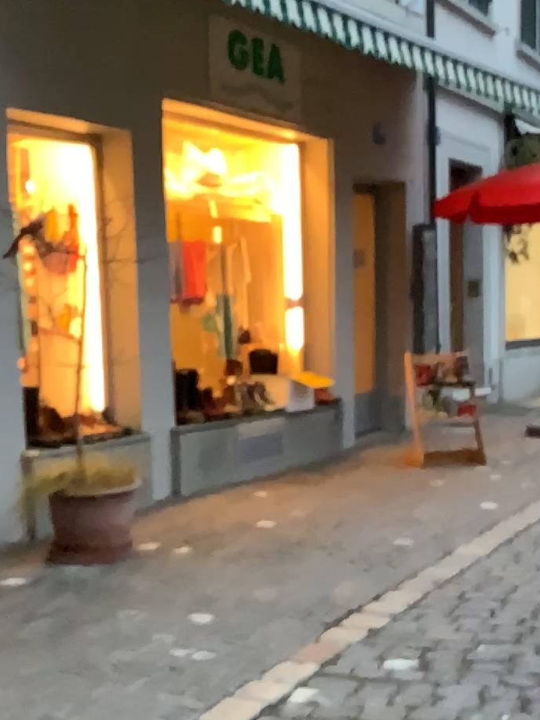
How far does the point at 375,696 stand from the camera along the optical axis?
4.02m

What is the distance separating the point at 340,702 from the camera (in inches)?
157

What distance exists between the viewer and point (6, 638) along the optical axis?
4620 millimetres

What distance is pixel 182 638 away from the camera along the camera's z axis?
15.3ft
